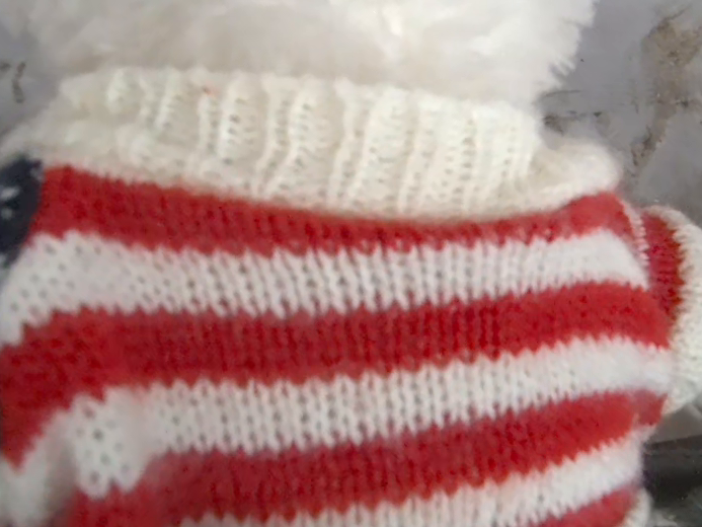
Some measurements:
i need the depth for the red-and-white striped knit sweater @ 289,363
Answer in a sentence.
Its depth is about 8.9 cm.
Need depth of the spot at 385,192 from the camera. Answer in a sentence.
The depth is 9.5 cm.
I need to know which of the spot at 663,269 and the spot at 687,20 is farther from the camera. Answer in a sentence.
I'd go with the spot at 687,20.
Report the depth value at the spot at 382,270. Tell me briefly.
9.1 cm from the camera.
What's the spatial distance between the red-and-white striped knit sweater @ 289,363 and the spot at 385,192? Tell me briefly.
Just about 2.6 cm.
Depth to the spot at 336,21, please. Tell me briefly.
9.4 cm from the camera.
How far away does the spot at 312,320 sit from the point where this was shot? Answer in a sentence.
That's 8.9 cm.
